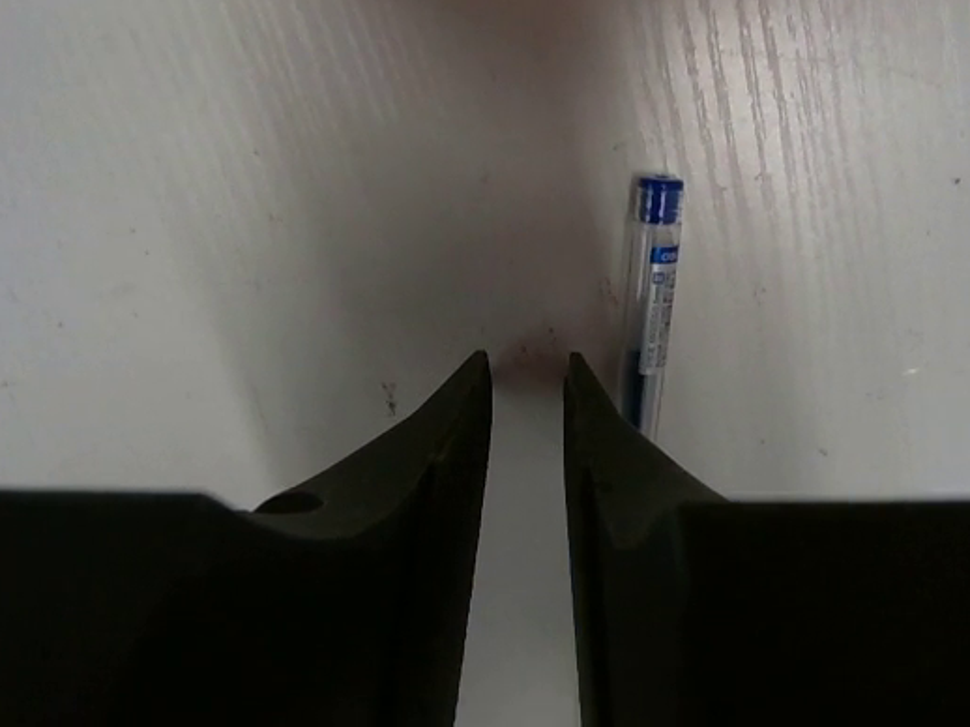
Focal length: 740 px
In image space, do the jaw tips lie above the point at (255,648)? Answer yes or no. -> yes
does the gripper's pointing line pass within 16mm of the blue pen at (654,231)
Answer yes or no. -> no
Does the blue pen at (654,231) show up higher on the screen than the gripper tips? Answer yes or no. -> yes
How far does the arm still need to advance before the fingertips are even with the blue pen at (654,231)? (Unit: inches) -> 0.6
